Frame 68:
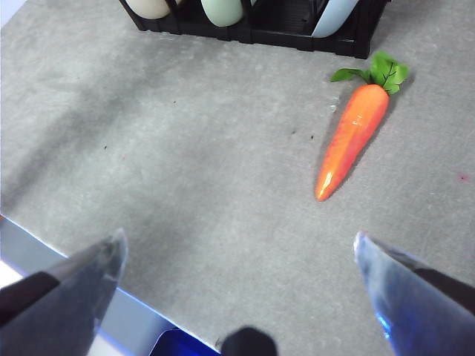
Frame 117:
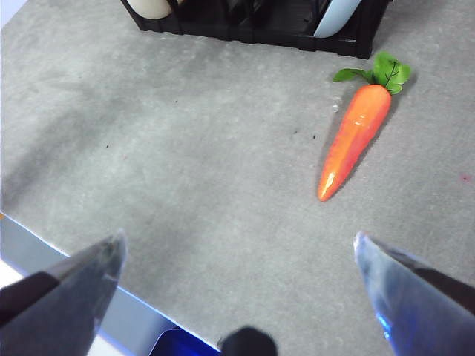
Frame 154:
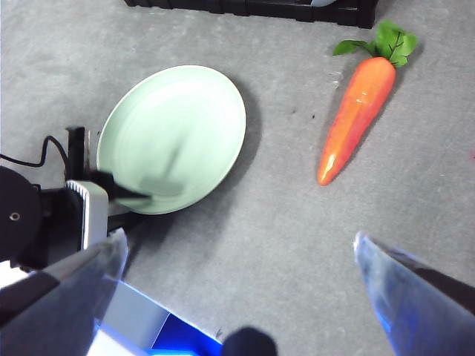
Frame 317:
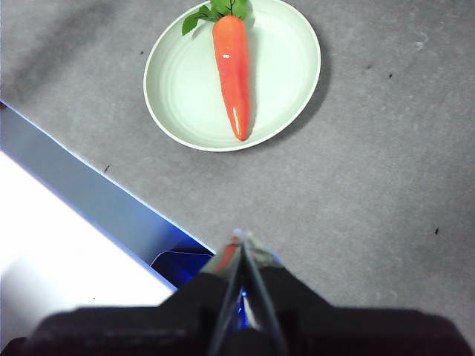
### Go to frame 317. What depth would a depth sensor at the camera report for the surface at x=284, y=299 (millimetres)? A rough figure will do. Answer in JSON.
{"answer_mm": 83}

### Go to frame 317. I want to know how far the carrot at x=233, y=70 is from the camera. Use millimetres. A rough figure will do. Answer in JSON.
{"answer_mm": 359}

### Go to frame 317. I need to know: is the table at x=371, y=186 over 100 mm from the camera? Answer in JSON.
{"answer": true}

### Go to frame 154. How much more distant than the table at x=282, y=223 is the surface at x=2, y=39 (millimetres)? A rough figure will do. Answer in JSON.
{"answer_mm": 308}

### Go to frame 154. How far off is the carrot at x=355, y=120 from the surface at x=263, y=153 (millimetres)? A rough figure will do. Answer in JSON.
{"answer_mm": 106}

